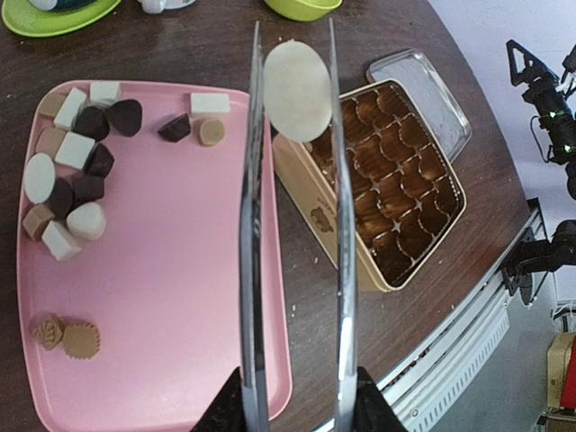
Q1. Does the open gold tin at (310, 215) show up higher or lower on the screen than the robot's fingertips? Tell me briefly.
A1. In the picture, the open gold tin at (310, 215) appears higher than the robot's fingertips.

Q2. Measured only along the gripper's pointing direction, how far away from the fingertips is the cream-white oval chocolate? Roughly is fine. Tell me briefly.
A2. 49 mm.

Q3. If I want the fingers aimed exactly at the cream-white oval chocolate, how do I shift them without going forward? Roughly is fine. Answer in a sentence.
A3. Shift 1 mm left and 89 mm up.

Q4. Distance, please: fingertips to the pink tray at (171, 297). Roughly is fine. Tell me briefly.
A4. roughly 165 mm

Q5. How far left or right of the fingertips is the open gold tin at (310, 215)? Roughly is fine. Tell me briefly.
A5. About 11 mm right.

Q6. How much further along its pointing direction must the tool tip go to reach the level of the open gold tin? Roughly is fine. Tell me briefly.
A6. Around 199 mm to go.

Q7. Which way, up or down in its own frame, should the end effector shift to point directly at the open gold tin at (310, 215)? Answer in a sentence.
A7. It's down.

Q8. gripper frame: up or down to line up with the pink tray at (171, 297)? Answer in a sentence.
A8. Go down.

